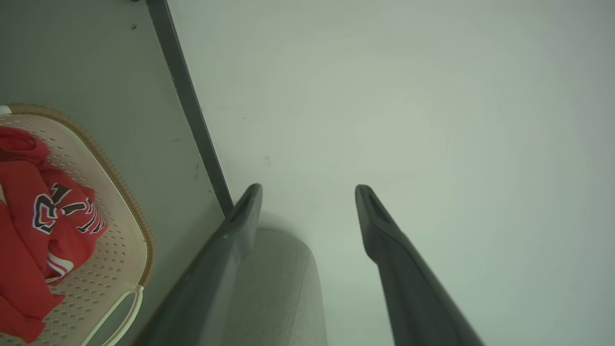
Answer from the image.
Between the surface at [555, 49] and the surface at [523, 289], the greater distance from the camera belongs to the surface at [523, 289].
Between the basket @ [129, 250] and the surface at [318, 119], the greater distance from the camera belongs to the surface at [318, 119].
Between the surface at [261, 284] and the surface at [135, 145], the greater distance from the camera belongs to the surface at [261, 284].
